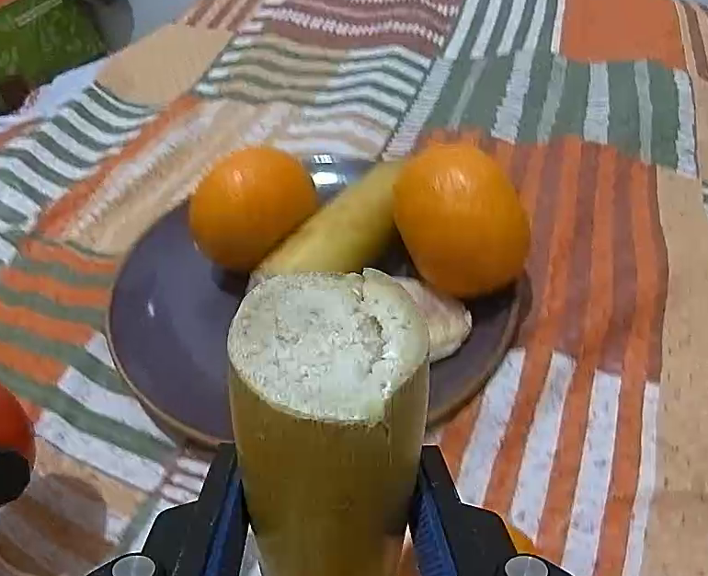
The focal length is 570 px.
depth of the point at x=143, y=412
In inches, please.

9

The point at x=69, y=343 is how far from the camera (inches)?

10

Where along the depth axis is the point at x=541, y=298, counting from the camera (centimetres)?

26

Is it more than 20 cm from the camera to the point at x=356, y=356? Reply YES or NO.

NO.

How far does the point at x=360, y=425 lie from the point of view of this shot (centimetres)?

8

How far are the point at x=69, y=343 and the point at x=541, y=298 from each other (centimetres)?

23

